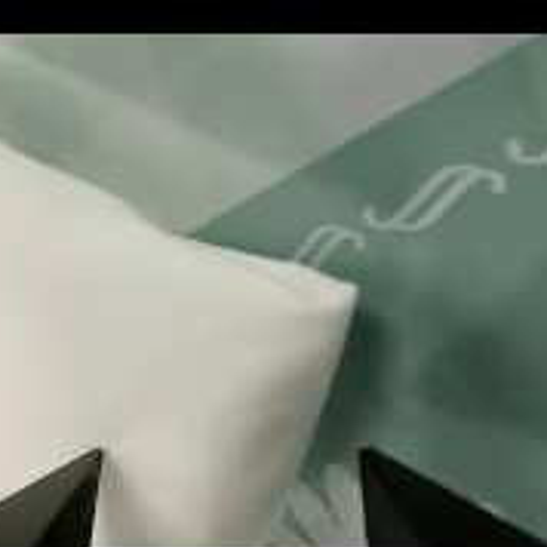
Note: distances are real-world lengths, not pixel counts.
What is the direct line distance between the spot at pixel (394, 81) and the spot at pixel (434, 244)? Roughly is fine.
35 millimeters

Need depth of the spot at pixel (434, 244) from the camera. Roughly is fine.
156 millimeters

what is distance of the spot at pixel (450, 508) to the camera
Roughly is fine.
149 millimeters

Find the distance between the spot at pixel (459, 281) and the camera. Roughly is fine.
155 millimeters

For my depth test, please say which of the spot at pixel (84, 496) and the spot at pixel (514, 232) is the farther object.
The spot at pixel (84, 496)

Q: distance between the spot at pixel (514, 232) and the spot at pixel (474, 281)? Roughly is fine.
14 millimeters

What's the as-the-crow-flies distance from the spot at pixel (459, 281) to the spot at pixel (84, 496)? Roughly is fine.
102 millimeters

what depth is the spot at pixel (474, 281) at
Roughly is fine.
152 millimeters

